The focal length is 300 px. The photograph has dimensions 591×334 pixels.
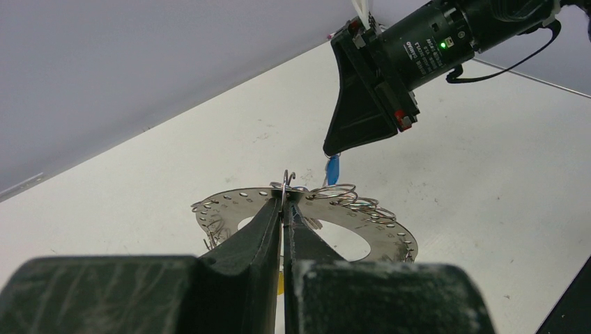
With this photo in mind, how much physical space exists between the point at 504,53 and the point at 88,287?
0.898 meters

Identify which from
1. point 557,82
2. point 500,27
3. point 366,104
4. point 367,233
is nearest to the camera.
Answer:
point 367,233

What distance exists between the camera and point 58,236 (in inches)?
19.34

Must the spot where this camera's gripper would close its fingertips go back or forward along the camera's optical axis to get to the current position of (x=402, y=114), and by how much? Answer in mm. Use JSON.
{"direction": "forward", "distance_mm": 108}

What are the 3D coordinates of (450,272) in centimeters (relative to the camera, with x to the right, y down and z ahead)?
(1.7, 1.1, 3.3)

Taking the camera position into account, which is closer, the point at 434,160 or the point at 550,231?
the point at 550,231

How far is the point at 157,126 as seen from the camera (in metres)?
0.668

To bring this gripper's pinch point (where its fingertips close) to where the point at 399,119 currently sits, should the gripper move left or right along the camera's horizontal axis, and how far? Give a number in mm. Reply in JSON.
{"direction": "right", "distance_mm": 97}

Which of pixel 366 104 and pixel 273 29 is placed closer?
pixel 366 104

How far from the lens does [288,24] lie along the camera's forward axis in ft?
2.609

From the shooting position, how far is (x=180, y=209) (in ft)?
1.644

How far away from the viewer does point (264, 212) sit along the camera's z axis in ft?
0.399

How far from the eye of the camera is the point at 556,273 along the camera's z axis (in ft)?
1.197

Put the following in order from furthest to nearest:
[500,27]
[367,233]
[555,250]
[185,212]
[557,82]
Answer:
[557,82] → [185,212] → [555,250] → [500,27] → [367,233]

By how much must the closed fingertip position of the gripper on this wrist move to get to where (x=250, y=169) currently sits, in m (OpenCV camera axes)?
(-0.073, -0.019, 0.397)

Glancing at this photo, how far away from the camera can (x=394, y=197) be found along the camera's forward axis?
0.469m

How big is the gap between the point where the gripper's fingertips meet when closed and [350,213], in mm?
34

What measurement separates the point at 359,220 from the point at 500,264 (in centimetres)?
33.6

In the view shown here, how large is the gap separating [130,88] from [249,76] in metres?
0.286

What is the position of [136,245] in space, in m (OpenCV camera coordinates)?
(-0.244, 0.116, 0.464)

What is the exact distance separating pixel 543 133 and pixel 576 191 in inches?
5.15

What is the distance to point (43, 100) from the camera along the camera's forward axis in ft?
1.816

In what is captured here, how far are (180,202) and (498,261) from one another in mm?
479

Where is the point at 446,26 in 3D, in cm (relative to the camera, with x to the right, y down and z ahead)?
(11.3, -10.7, 22.1)

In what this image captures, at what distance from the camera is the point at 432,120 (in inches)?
22.68

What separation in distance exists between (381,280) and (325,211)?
0.397 ft

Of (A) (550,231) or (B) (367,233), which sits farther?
(A) (550,231)
